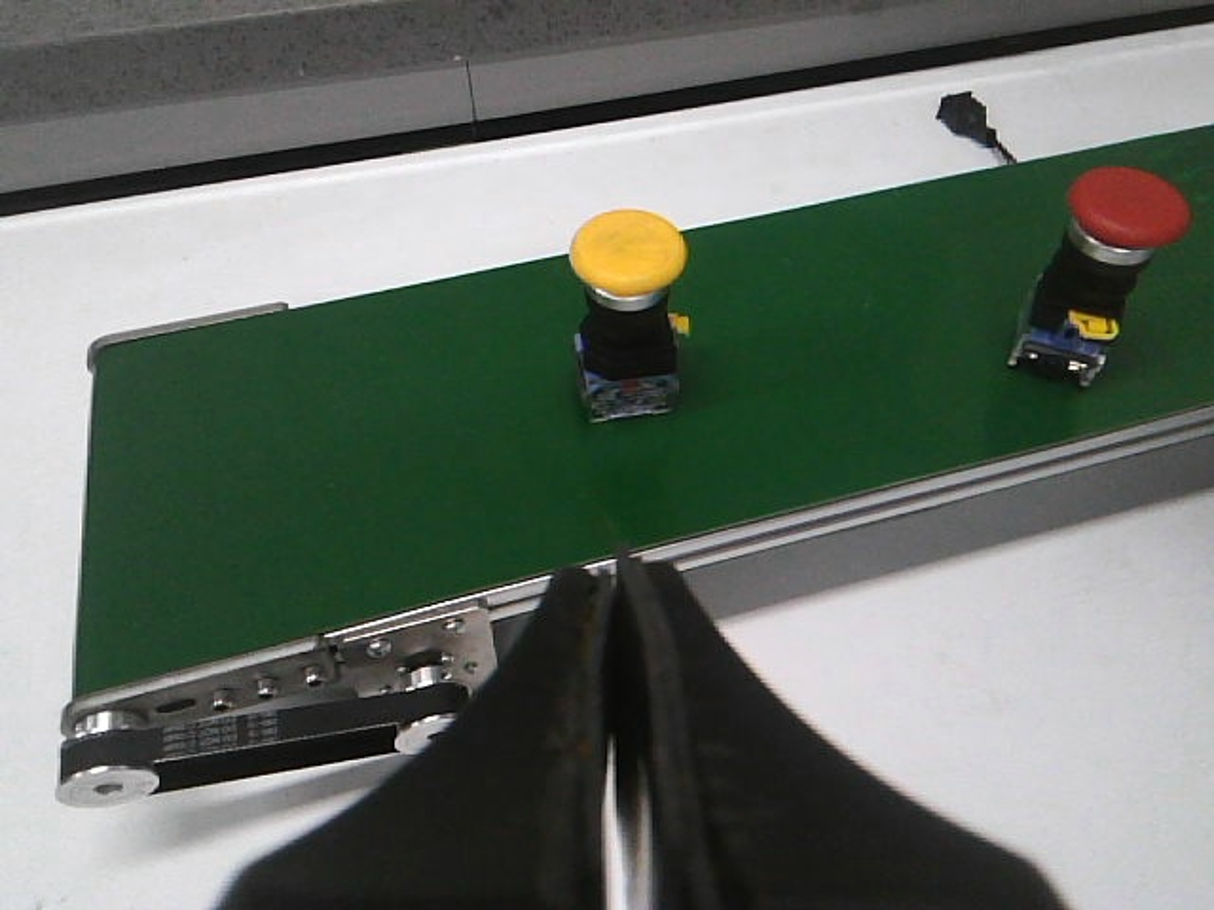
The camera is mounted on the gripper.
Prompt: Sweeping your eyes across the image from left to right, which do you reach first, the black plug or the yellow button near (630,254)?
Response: The yellow button

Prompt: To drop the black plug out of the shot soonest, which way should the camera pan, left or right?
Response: Left

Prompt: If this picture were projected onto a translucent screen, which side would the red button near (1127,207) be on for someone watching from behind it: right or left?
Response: Left

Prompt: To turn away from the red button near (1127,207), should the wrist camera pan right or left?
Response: Left

